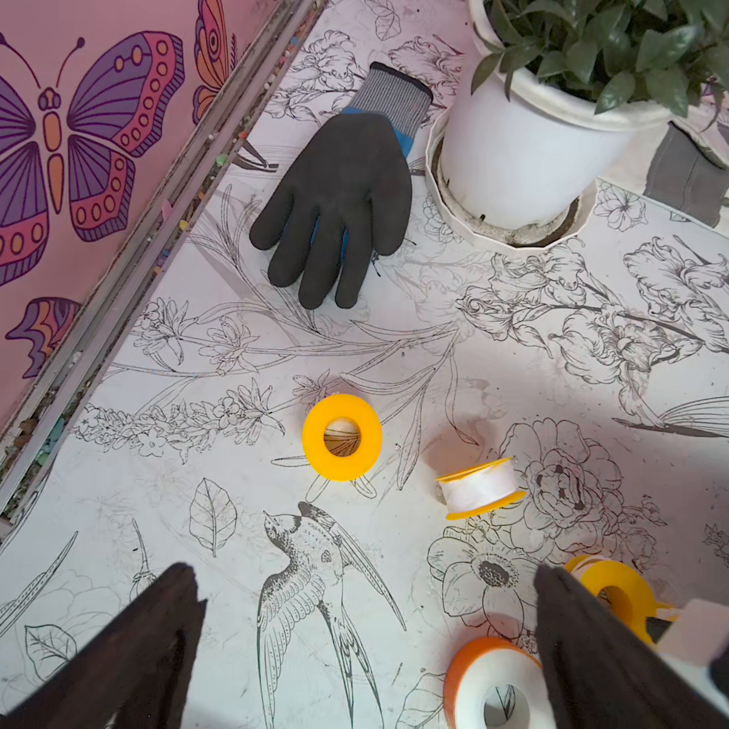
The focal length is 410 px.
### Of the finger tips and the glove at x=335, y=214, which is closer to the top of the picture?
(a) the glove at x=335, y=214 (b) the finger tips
(a) the glove at x=335, y=214

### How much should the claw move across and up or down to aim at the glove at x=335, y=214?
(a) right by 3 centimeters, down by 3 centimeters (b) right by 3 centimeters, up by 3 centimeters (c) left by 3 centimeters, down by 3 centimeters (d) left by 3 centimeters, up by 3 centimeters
(d) left by 3 centimeters, up by 3 centimeters

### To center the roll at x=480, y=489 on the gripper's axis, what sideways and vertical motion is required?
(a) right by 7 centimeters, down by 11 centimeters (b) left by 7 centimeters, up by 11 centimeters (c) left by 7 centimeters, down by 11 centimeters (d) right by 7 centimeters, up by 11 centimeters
(a) right by 7 centimeters, down by 11 centimeters

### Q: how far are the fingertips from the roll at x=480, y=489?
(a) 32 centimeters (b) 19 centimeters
(b) 19 centimeters

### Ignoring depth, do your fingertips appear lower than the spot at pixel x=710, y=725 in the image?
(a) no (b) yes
(a) no

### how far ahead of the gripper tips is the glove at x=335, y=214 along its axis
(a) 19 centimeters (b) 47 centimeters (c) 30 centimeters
(c) 30 centimeters

